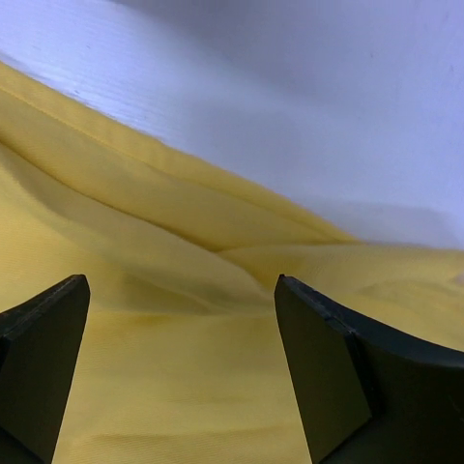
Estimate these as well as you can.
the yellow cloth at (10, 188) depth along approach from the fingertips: 69 millimetres.
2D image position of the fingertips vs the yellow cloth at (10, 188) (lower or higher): Lower.
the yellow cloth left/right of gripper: Left.
